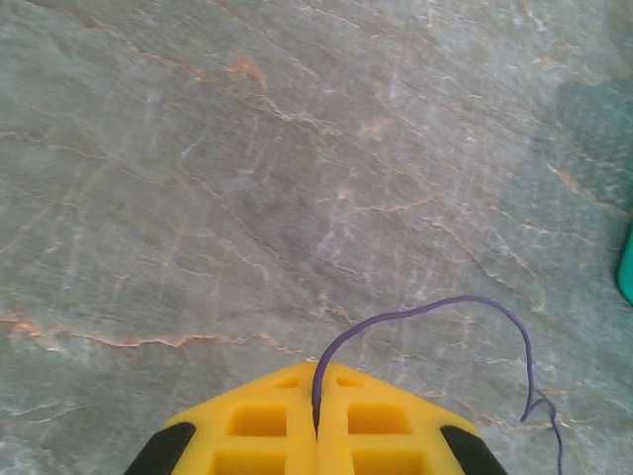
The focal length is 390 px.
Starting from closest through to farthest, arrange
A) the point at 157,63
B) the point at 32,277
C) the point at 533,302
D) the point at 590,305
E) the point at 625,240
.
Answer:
1. the point at 32,277
2. the point at 157,63
3. the point at 533,302
4. the point at 590,305
5. the point at 625,240

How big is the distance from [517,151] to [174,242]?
230mm

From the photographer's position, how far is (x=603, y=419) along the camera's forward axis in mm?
252

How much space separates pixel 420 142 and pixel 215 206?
0.423ft

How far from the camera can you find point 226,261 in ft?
0.578

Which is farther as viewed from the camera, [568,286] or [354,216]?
[568,286]

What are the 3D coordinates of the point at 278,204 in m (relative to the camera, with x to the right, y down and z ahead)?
(-0.016, -0.017, 0.190)

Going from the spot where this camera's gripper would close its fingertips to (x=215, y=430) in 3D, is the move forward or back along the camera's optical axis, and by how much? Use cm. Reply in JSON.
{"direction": "back", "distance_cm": 3.1}

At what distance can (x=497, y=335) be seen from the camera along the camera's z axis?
0.753 ft

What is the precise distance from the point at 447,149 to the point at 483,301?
94mm

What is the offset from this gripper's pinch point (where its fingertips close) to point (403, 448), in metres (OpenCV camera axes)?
(0.013, -0.003, -0.035)

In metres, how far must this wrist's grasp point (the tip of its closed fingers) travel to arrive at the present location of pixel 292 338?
0.090

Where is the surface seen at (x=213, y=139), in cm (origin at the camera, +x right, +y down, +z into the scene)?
(-4.6, -4.7, 18.3)

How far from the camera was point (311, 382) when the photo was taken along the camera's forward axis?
0.080 metres

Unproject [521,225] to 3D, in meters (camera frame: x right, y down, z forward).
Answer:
(0.137, -0.009, 0.253)

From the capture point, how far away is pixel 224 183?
7.15 inches

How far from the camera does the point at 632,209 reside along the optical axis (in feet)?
0.994

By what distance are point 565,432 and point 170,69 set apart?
0.996ft

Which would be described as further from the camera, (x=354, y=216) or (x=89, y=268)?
(x=354, y=216)

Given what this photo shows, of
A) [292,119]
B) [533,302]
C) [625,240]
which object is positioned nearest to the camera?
[292,119]

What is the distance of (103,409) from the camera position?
0.488 feet

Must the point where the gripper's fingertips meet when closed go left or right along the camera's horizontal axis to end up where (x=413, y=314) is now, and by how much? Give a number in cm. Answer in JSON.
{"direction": "right", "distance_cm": 5.4}

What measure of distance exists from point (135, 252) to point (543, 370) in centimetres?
24.3

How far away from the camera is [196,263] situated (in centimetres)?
17.1

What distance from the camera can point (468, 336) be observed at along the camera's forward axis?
0.221m

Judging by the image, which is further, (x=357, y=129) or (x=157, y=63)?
(x=357, y=129)

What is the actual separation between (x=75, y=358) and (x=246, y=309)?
0.069 meters
